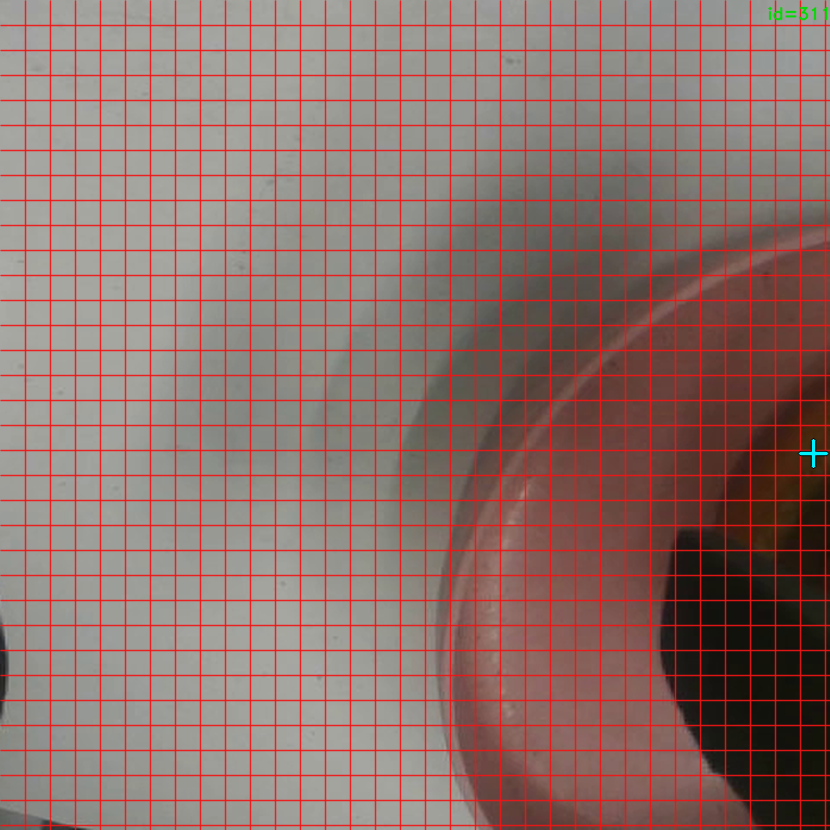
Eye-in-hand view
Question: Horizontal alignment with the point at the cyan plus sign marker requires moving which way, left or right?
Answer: right

